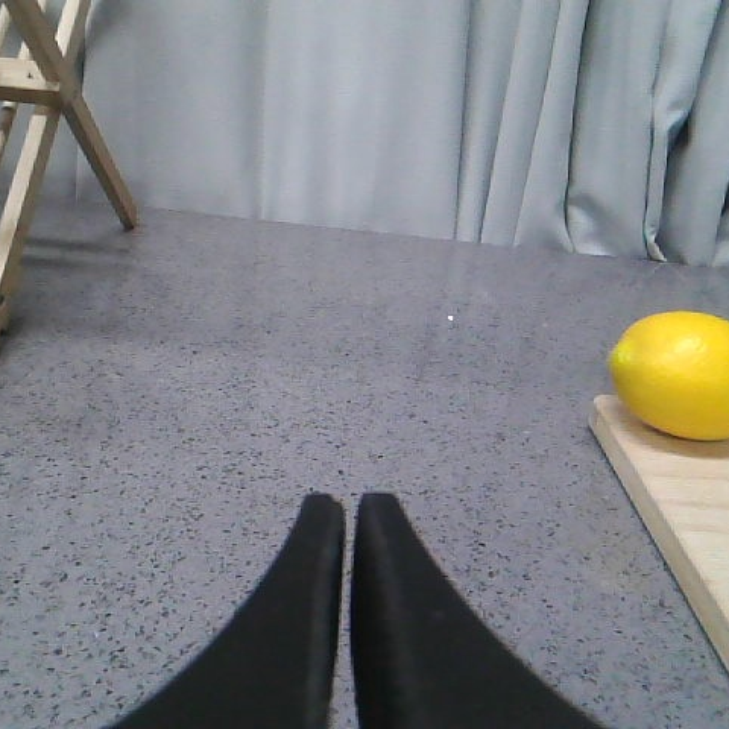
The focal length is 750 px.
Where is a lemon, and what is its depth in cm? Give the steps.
Location: (693, 372)
Edge pixels: (675, 435), (715, 317)
Size in pixels = √((715 − 675)² + (435 − 317)²) = 125 px
Actual size ≈ 6.2 cm
Distance = focal length × actual size / size in pixels = 750 × 6.2 / 125 = 37.2 cm
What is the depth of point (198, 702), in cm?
6.3
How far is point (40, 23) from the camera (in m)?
0.432
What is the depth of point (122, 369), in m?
0.442
